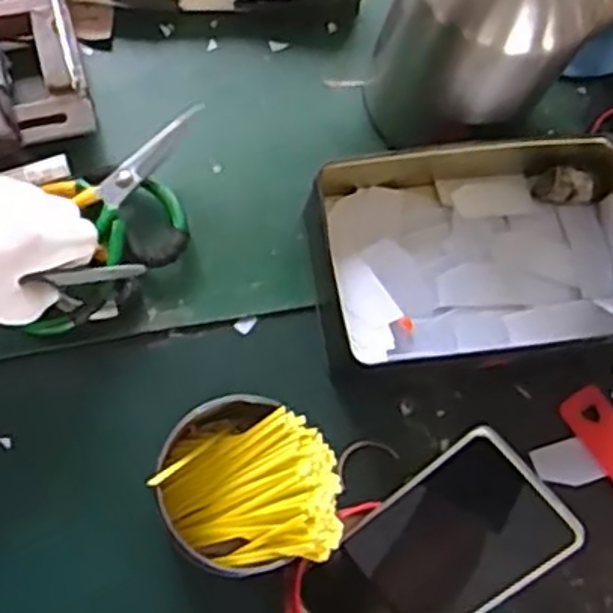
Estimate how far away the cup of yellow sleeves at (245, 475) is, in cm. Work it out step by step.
Edge pixels: (147, 486), (341, 486)
Real span ≈ 11.6 cm
Apparent span = 341 − 147 = 194 px
Focal length ≈ 840 px
Distance from the camera = focal length × real span ÷ apparent span = 840 × 11.6 ÷ 194 = 50.2 cm
